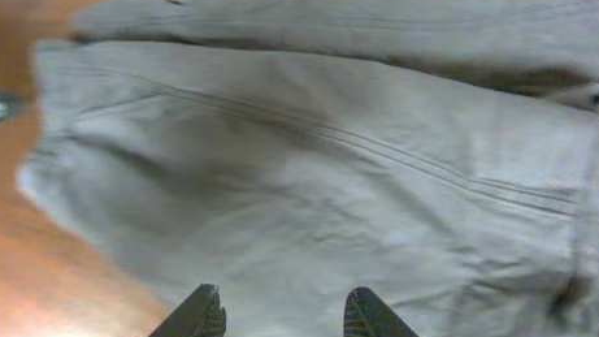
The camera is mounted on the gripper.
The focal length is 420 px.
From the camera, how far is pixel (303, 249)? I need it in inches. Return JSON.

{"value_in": 13}

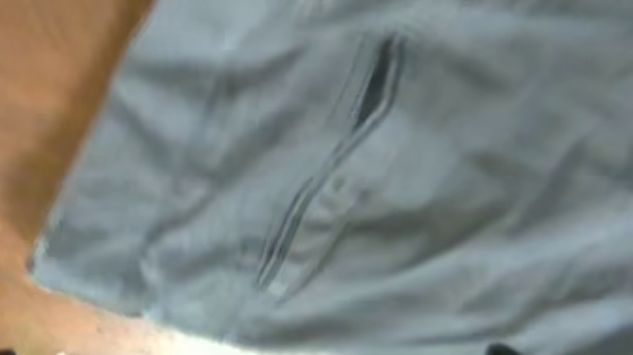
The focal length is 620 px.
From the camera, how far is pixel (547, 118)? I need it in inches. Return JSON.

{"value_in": 12}

